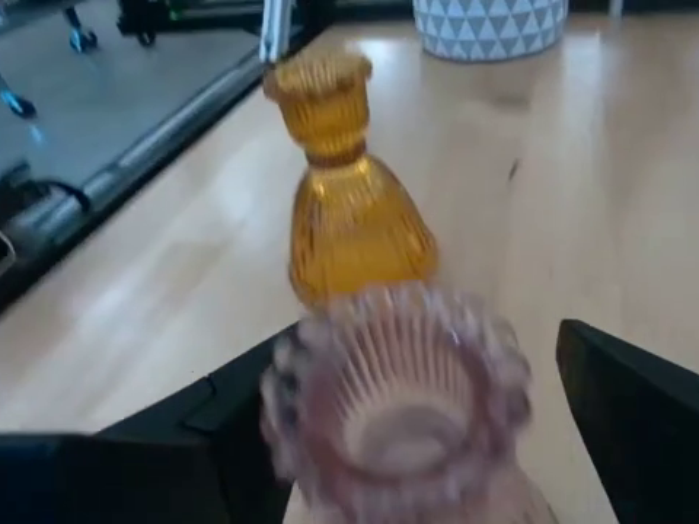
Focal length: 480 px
Measured at the fingertips, my distance to the white patterned pot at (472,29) is 32.4cm.
